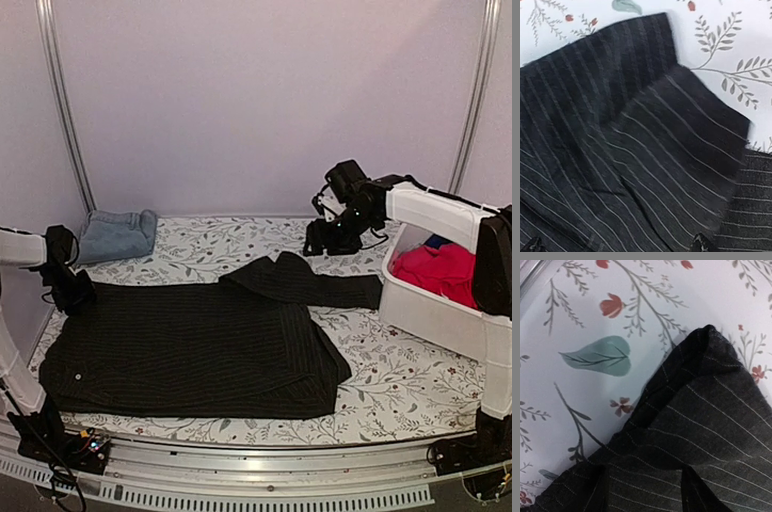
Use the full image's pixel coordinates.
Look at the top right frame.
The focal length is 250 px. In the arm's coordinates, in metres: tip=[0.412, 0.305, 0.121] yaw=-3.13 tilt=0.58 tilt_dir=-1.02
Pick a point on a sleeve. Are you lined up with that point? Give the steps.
Sleeve: pixel (620, 143)
Spot straight below the gripper: (657, 193)
Error right in the image ≈ -0.030 m
Error up in the image ≈ 0.038 m
Image right, in the arm's axes = (cos(yaw), sin(yaw)) = (cos(-3.13), sin(-3.13)) = (-1.000, -0.012)
Image up, in the arm's axes = (-sin(yaw), cos(yaw)) = (0.012, -1.000)
Move = error right × image right + error up × image up = -0.030 × (-1.000, -0.012) + 0.038 × (0.012, -1.000) = (0.030, -0.038) m
New position = tip + move = (0.412, 0.305) + (0.030, -0.038) = (0.442, 0.267) m
Length of the move = √(0.030² + (-0.038)²) = 0.048 m
Lined up (within 0.02 m)? 0.048 ≥ 0.02, so no
